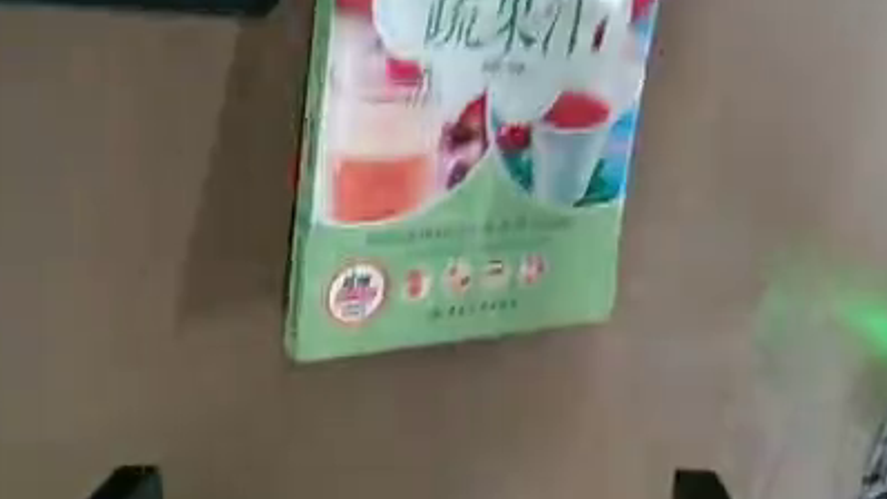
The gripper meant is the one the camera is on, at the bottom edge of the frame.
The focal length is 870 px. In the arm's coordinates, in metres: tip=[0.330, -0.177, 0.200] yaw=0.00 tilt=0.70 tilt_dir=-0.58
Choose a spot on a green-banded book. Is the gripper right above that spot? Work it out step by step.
Green-banded book: at (478, 56)
Spot straight below the gripper: (119, 123)
Error right in the picture ≈ 0.143 m
Error up in the picture ≈ 0.000 m
Picture right, in the arm's axes = (cos(yaw), sin(yaw)) = (cos(0.00), sin(0.00)) = (1.000, 0.000)
Picture up, in the arm's axes = (-sin(yaw), cos(yaw)) = (0.000, 1.000)
Move = error right × picture right + error up × picture up = 0.143 × (1.000, 0.000) + 0.000 × (0.000, 1.000) = (0.143, 0.000) m
New position = tip + move = (0.330, -0.177) + (0.143, 0.000) = (0.473, -0.177) m
Length of the move = √(0.143² + 0.000²) = 0.143 m
Lined up (within 0.02 m)? 0.143 ≥ 0.02, so no
